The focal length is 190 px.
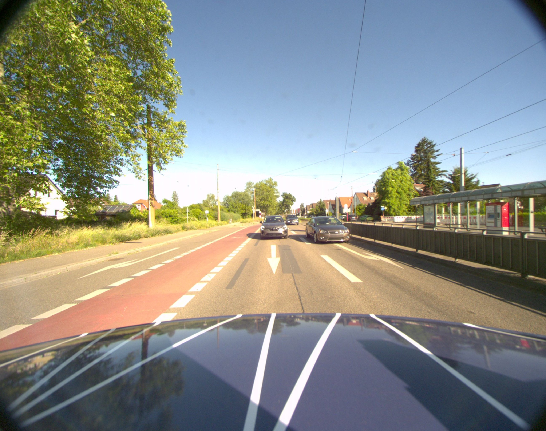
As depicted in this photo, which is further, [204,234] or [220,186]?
[220,186]

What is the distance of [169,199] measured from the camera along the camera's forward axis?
60.0 m

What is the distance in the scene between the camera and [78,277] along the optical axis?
19.3 feet

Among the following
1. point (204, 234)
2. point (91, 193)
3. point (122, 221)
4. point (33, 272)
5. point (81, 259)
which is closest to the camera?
point (33, 272)

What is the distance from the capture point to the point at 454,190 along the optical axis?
44787mm

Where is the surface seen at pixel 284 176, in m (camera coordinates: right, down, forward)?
(1.81, -7.12, 33.45)

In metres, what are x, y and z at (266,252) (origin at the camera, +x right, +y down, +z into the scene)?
(-0.36, 1.59, 8.75)

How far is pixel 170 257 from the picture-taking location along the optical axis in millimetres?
8249

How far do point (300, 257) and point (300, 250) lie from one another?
53.9 inches

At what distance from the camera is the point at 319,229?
10655 millimetres

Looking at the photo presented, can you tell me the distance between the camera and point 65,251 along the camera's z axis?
846 centimetres

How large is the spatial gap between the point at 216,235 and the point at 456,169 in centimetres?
5918

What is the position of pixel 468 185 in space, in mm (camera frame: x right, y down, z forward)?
(46193, -7730, 45538)

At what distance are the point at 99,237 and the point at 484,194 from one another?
2285cm

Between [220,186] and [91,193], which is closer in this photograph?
[91,193]

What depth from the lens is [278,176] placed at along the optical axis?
33391mm

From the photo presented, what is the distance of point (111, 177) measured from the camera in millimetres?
12526

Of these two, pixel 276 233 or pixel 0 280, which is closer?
pixel 0 280

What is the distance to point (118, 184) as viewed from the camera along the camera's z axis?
1342cm

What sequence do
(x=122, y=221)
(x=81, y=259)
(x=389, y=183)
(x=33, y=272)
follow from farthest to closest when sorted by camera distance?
(x=389, y=183), (x=122, y=221), (x=81, y=259), (x=33, y=272)

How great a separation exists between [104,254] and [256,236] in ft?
31.1

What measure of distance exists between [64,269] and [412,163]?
90.7 metres

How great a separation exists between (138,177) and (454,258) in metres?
17.1
